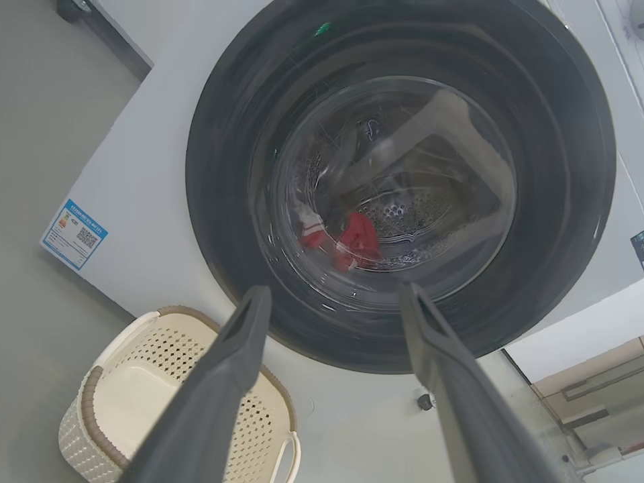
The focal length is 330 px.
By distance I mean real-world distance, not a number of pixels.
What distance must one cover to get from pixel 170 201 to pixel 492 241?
0.381 meters

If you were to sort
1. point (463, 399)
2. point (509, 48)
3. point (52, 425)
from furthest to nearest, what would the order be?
1. point (52, 425)
2. point (509, 48)
3. point (463, 399)

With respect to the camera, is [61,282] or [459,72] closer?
[459,72]

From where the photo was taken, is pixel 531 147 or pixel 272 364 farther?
pixel 272 364

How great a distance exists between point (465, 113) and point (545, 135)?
0.256 ft

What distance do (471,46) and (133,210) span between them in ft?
1.303

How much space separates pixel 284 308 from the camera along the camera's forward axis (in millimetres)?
433

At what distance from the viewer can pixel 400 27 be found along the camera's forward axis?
28.2cm

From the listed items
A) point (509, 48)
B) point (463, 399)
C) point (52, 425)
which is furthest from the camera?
point (52, 425)

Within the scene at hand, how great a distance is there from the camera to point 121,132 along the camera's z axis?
0.344 m

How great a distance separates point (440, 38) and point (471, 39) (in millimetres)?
26

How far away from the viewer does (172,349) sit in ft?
1.549

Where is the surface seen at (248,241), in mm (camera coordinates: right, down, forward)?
(-89, 0, 399)

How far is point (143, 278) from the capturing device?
1.451ft

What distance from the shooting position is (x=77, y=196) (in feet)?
1.264

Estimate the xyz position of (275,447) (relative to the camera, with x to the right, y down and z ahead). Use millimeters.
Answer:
(-61, 269, 435)

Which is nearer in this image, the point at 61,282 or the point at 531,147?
the point at 531,147

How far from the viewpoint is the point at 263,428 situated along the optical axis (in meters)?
0.465

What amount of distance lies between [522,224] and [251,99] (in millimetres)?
318

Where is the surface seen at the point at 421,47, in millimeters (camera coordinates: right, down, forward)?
(92, -180, 296)

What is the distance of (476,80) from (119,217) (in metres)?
0.423

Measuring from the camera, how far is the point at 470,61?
0.294 metres

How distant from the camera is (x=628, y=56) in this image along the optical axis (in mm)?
263
